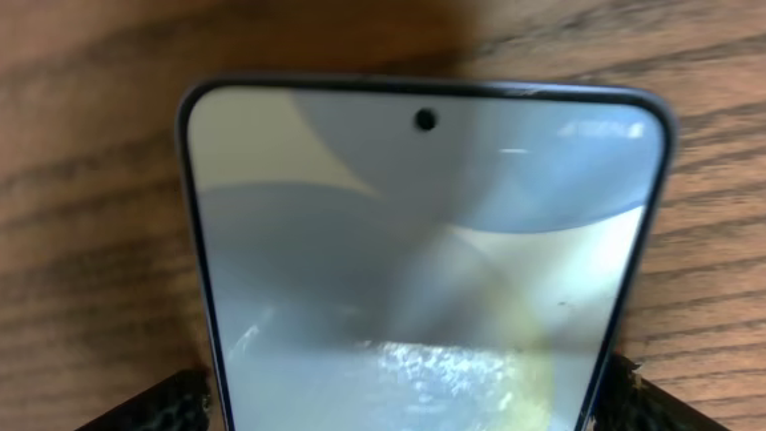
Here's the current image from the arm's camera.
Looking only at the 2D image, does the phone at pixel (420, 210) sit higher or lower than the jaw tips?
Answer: higher
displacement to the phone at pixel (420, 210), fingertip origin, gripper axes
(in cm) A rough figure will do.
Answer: 1 cm to the right, 4 cm up, 0 cm back
